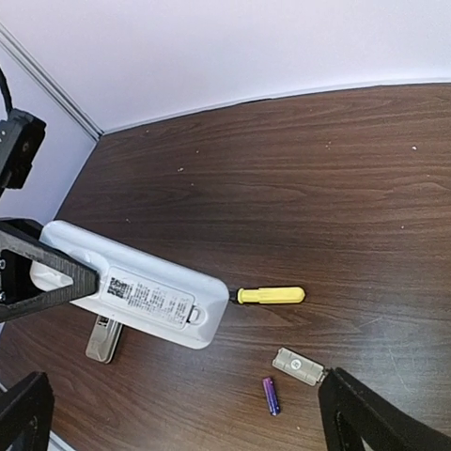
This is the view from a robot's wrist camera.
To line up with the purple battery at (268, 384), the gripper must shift right.
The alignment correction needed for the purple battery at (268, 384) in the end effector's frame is 9 cm to the right and 20 cm down.
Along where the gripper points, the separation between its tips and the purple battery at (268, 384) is 15 cm.
